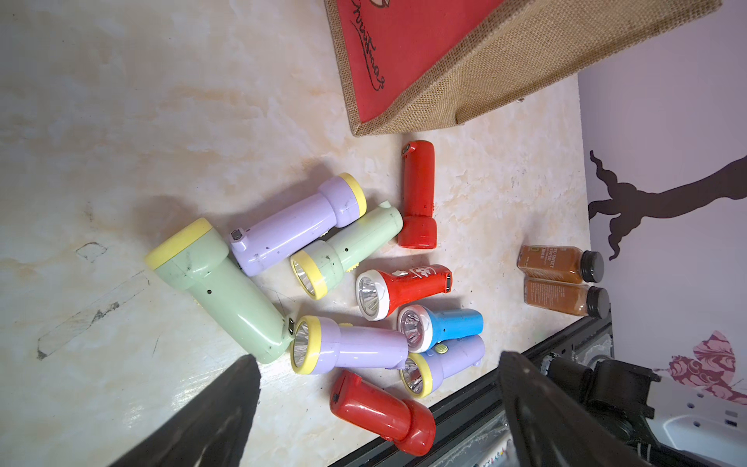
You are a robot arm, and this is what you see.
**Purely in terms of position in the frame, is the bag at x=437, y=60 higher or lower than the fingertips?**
higher

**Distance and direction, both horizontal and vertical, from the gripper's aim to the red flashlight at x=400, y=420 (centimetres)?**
right: 2.6, down: 20.9

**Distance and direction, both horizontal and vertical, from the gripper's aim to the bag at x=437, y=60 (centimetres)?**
right: 4.5, up: 10.2

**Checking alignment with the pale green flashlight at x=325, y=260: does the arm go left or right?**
left

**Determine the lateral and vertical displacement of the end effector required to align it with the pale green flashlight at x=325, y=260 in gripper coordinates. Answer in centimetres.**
left: 4.5, down: 4.1

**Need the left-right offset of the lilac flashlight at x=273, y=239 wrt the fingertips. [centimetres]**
left: 8.5

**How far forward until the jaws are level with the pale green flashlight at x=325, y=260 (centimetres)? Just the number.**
12.9

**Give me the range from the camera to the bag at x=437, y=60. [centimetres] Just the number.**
19.5

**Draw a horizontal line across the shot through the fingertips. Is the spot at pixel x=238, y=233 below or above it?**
above

